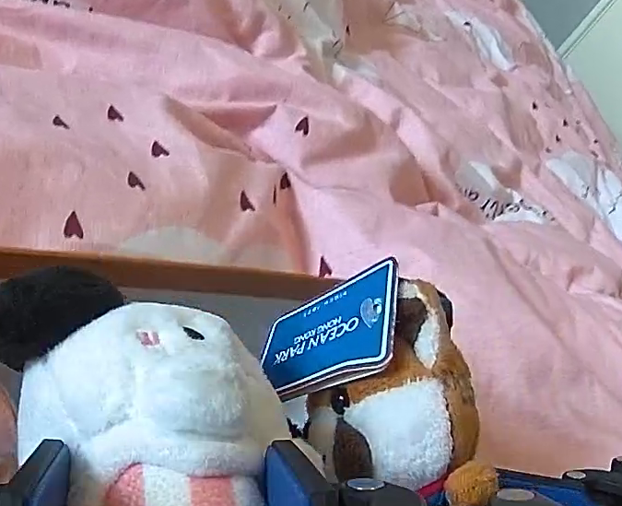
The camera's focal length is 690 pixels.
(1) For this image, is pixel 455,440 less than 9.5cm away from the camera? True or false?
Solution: false
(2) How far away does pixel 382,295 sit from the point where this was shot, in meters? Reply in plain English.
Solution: The distance between the lens and pixel 382,295 is 0.194m.
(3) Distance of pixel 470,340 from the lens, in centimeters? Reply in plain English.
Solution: The depth of pixel 470,340 is 39.2cm.
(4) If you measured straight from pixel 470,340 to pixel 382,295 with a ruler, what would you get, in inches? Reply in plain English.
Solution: The vector from pixel 470,340 to pixel 382,295 has a length of 8.4in.
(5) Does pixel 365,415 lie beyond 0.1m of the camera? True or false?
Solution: true
